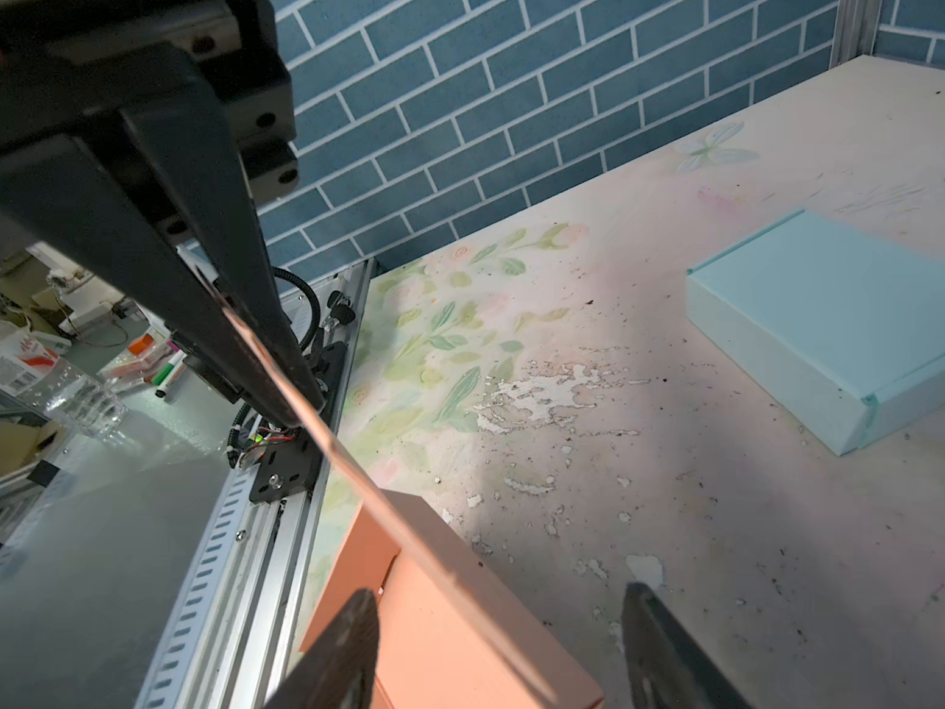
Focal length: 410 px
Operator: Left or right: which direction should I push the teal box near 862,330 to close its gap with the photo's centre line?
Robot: left
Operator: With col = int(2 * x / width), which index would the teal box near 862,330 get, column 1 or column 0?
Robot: column 1
